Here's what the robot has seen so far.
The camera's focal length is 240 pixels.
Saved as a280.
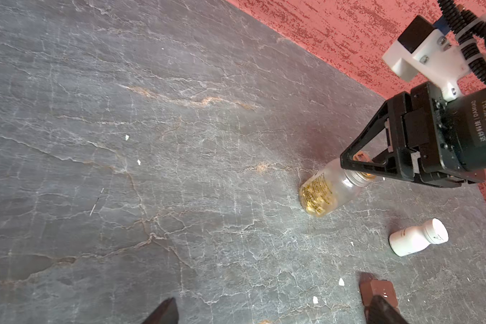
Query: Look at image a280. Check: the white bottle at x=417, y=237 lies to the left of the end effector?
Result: No
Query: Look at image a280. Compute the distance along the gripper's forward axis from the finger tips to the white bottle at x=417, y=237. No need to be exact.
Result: ~0.21 meters
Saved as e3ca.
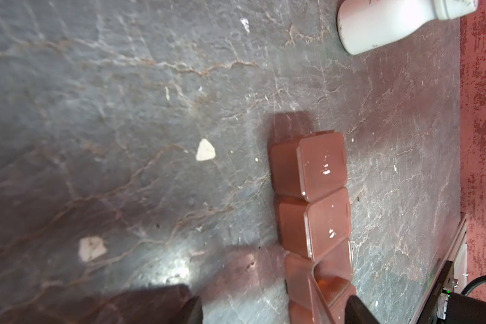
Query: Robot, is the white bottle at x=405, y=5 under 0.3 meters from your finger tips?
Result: Yes
